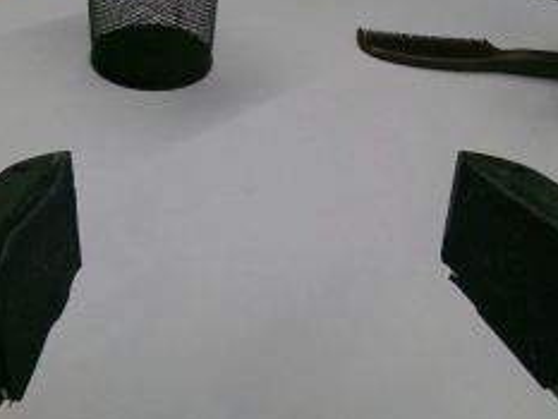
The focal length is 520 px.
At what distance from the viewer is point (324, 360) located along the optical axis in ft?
0.68

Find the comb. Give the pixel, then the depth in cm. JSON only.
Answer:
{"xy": [492, 53], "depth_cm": 41.0}

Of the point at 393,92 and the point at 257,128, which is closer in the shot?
the point at 257,128

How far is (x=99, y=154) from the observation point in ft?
0.89

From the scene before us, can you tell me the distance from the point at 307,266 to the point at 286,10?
28.3 cm

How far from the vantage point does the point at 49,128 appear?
279 mm

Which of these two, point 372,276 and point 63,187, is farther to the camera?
point 372,276

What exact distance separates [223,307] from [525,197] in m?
0.15

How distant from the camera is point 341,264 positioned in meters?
0.24

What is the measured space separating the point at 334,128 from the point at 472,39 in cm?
17.4

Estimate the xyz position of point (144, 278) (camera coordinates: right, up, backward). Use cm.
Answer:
(-5.7, -3.0, -21.9)

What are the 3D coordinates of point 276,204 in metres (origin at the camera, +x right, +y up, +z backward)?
(-0.002, 0.003, -0.265)

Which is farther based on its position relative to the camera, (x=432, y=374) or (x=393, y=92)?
(x=393, y=92)

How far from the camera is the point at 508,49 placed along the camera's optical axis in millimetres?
449

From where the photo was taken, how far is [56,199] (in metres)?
0.09

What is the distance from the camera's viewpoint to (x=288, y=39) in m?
0.40

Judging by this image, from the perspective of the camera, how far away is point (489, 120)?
0.36 metres

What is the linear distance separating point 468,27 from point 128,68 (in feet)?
1.03
